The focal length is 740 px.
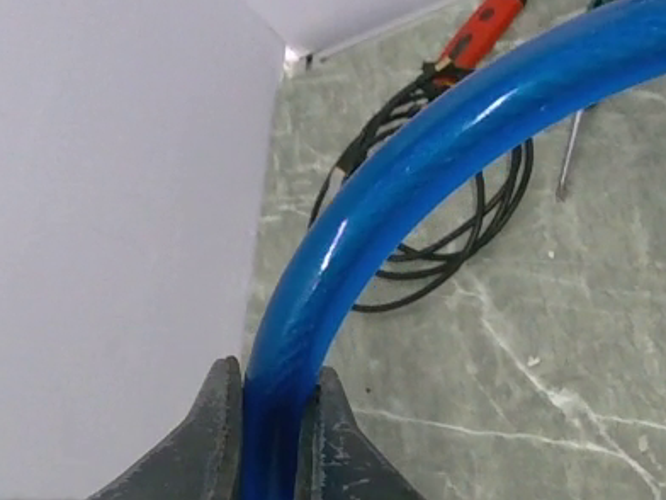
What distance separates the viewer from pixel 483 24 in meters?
0.621

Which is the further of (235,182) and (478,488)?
(235,182)

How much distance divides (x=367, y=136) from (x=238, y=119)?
0.152 metres

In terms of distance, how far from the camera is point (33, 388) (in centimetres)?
46.6

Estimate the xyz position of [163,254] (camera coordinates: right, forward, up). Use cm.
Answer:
(-13.6, 59.0, -0.4)

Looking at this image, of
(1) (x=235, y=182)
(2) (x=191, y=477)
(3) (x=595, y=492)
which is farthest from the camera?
(1) (x=235, y=182)

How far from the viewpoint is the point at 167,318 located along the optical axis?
0.577 meters

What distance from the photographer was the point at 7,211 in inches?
18.95

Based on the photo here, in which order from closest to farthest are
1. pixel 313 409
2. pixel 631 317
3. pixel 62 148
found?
pixel 313 409 < pixel 631 317 < pixel 62 148

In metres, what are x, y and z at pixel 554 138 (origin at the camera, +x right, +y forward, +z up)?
(0.163, 0.547, 0.081)

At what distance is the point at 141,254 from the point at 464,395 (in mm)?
267

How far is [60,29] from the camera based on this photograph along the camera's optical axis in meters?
0.552

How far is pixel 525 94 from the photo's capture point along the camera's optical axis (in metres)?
0.100

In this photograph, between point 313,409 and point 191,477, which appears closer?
point 191,477

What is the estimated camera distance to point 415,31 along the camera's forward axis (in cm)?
68.6

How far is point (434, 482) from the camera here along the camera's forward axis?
48.0 cm

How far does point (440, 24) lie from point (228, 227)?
263 millimetres

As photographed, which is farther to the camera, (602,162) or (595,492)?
(602,162)

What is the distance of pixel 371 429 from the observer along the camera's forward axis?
52.5 cm

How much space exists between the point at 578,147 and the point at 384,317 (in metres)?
0.187

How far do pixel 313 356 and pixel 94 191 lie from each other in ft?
1.538

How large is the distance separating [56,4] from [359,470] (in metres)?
0.554

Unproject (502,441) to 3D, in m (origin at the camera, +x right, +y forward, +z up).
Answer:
(0.108, 0.467, -0.123)
